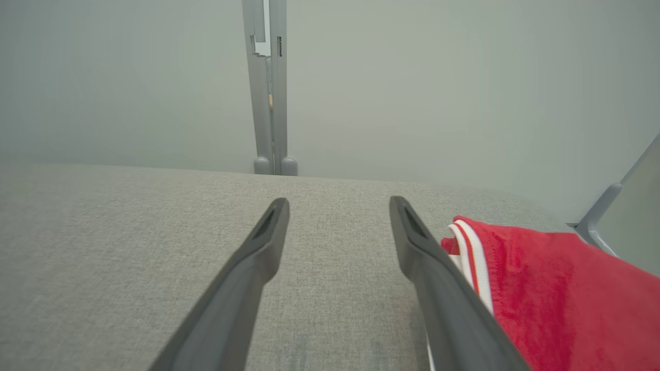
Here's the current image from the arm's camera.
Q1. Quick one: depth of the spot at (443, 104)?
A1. Looks like 56.9 centimetres.

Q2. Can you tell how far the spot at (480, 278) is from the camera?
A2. Roughly 14.8 centimetres.

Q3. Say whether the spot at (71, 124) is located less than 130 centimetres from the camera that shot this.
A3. Yes.

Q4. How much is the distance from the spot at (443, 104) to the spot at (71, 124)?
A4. 86.0 centimetres

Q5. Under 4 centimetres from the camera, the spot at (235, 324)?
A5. No.

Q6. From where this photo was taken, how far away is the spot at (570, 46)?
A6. It's 49.8 centimetres away.

